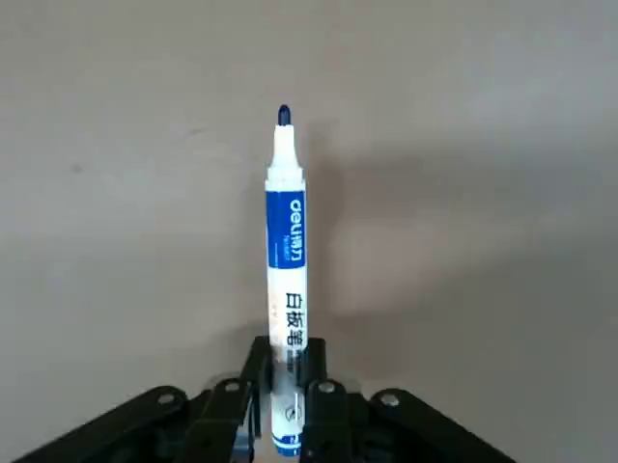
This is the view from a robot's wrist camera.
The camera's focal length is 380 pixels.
Q1. Estimate the camera's range to the marker at (287, 279). (Unit: centimetres)
A1. Around 13.0 cm.

Q2. Estimate the camera's range to the spot at (322, 439). (Unit: centimetres)
A2. Around 7.9 cm.

Q3. Estimate the camera's range to the spot at (179, 17). (Unit: centimetres)
A3. Around 16.1 cm.

Q4. Estimate the camera's range to the spot at (43, 222). (Unit: centimetres)
A4. Around 17.5 cm.

Q5. Estimate the camera's range to the spot at (395, 397). (Unit: centimetres)
A5. Around 10.3 cm.

Q6. Estimate the camera's range to the spot at (163, 422). (Unit: centimetres)
A6. Around 9.8 cm.

Q7. please estimate depth for the spot at (431, 432)
(Unit: centimetres)
A7. It's roughly 8.9 cm from the lens.

Q8. How far back from the lens is the spot at (273, 190), in centimetres?
A8. Approximately 12.5 cm.

